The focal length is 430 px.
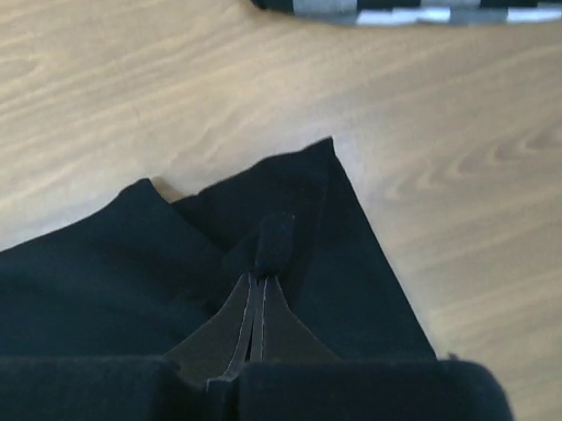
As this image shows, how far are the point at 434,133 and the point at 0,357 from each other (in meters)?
0.343

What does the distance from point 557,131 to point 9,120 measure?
376 millimetres

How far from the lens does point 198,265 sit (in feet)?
0.963

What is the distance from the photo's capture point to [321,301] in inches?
11.67

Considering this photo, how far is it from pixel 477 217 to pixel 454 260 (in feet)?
0.112

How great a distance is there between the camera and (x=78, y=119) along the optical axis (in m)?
0.293

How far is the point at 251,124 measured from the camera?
0.967 feet

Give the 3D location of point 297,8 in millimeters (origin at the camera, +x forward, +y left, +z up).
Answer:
(272, -10, 126)

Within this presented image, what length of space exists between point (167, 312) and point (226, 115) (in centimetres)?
14.1

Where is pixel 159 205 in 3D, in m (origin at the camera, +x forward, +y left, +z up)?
(0.287, 0.081, 0.004)

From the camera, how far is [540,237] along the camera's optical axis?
0.300m

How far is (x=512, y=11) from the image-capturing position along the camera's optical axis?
0.934 feet

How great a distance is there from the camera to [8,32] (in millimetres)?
290

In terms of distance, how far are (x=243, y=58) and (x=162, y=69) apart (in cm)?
5.5

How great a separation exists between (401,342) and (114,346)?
202mm

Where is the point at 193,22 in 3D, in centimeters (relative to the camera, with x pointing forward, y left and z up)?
(29.2, 5.9, 12.6)

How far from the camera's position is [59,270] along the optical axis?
289 mm

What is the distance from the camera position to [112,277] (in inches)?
11.41
